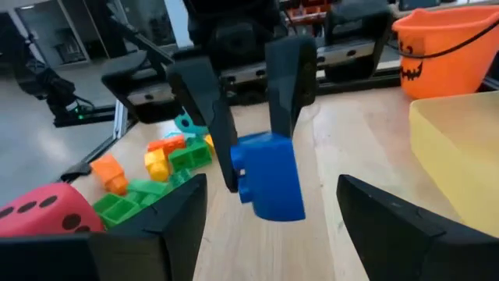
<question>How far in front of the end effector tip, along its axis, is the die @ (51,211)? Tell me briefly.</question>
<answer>About 10.9 cm.</answer>
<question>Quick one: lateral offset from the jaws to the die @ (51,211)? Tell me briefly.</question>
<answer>Roughly 20.7 cm left for the die @ (51,211).</answer>
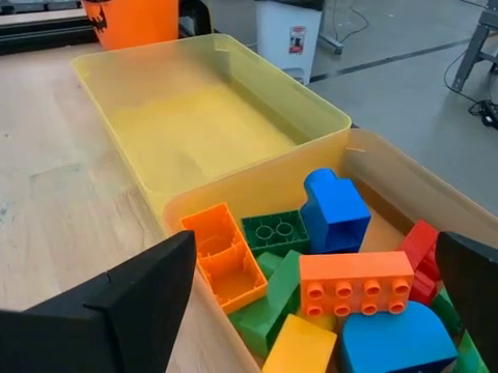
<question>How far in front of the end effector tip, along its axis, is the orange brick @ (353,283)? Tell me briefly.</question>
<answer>About 6.2 cm.</answer>
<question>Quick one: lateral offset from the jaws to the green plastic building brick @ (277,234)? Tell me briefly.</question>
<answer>Roughly 1.8 cm left for the green plastic building brick @ (277,234).</answer>
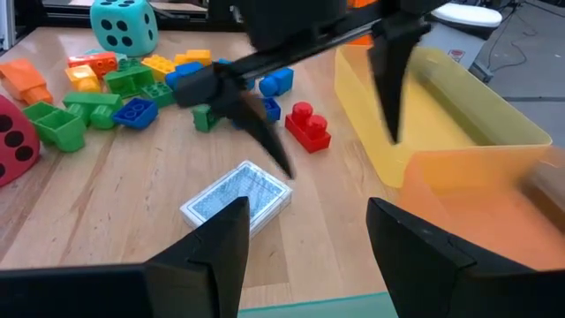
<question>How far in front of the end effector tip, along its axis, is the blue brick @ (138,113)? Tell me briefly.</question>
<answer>About 25.6 cm.</answer>
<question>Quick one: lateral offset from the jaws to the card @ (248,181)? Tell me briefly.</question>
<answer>Roughly 4.8 cm left for the card @ (248,181).</answer>
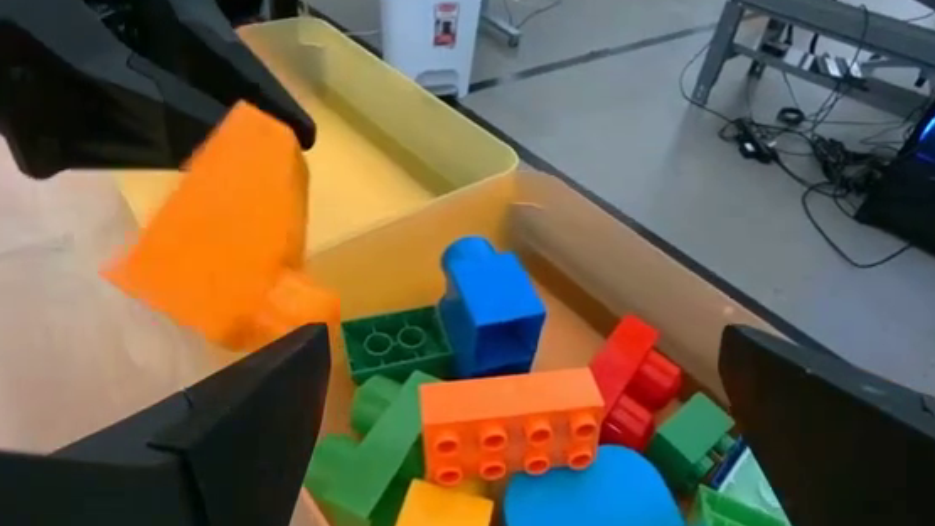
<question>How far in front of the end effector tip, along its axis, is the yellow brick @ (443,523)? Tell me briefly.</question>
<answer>About 5.0 cm.</answer>
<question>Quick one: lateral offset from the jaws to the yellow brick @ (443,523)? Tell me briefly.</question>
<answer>Roughly 2.3 cm left for the yellow brick @ (443,523).</answer>
